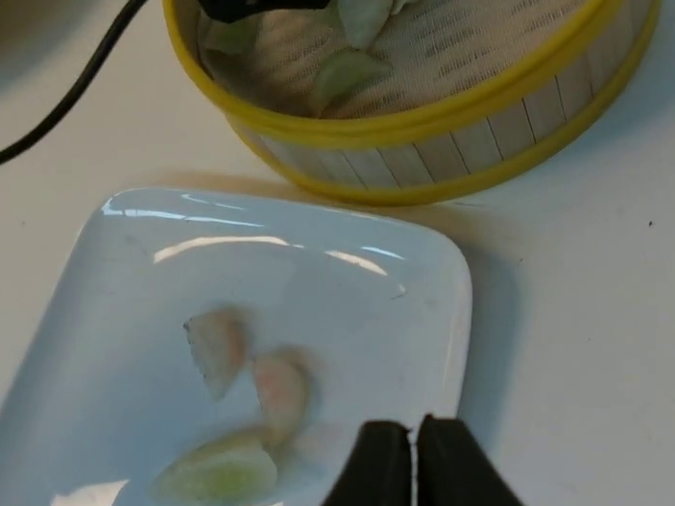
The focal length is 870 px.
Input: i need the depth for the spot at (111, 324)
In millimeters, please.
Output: The camera is 479 mm from the spot at (111, 324).
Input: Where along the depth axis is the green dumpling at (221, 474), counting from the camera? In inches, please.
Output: It's 15.8 in away.
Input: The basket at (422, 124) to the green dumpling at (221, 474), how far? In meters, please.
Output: It's about 0.184 m.
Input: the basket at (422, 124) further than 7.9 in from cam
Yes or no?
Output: Yes
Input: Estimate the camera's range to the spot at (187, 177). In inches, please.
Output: The camera is 20.2 in from the spot at (187, 177).
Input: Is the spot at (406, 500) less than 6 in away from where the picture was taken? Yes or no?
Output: Yes
